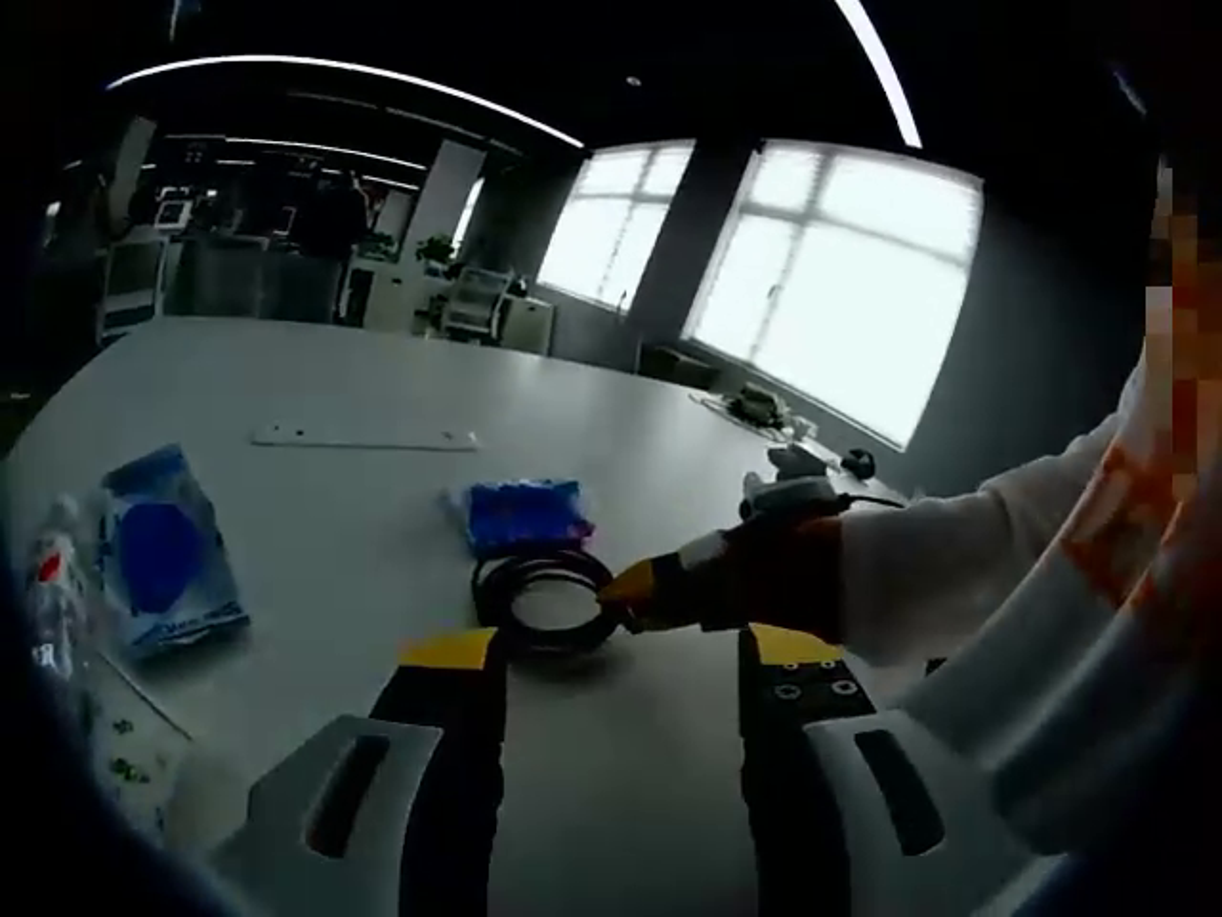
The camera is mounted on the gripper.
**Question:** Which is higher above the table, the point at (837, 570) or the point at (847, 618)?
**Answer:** The point at (837, 570).

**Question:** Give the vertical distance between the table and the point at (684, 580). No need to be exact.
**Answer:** Roughly 9 centimeters.

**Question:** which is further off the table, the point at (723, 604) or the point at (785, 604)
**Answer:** The point at (785, 604).

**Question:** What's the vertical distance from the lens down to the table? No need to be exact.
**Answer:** Roughly 22 centimeters.

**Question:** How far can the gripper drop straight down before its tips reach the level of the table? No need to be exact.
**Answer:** Roughly 14 centimeters.

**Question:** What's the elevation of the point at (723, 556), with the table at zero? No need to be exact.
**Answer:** Roughly 11 centimeters.

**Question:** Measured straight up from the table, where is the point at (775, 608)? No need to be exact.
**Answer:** Roughly 10 centimeters.

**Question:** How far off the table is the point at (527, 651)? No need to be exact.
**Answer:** Roughly 0 centimeters.

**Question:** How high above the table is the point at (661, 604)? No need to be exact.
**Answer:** Roughly 6 centimeters.

